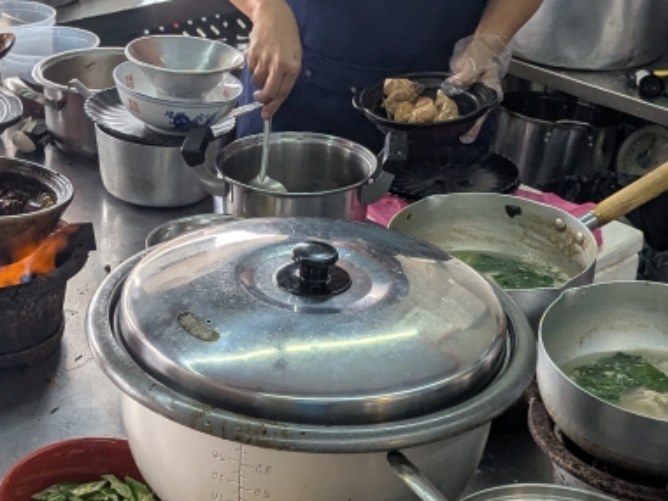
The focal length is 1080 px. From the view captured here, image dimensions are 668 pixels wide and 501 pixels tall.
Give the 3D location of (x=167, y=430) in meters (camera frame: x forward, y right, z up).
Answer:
(1.12, -0.17, -0.19)

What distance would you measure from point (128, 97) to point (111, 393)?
27.1 inches

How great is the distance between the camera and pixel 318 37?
2561 mm

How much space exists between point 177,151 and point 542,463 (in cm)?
99

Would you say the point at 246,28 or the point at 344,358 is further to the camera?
the point at 246,28

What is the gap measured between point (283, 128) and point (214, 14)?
1.15 meters

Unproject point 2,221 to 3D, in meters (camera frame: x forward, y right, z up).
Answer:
(1.66, -0.52, 0.04)

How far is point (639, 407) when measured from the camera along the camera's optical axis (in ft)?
4.83

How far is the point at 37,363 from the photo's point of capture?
184 cm

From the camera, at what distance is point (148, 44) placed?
2427mm

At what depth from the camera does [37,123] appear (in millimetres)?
2561

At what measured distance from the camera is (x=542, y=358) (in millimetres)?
1380

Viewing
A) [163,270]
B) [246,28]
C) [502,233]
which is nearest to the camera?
[163,270]

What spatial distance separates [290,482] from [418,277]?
0.29m

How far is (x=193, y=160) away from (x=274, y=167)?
0.16 m

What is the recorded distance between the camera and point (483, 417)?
3.61 feet

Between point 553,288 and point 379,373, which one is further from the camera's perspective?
point 553,288

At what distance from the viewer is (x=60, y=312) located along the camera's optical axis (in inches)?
73.0

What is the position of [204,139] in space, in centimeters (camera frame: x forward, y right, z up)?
(204, -25, 21)

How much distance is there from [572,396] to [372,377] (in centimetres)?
35

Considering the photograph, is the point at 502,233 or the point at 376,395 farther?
the point at 502,233

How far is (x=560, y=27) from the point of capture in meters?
3.45

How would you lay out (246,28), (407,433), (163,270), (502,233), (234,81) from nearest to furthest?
(407,433) < (163,270) < (502,233) < (234,81) < (246,28)
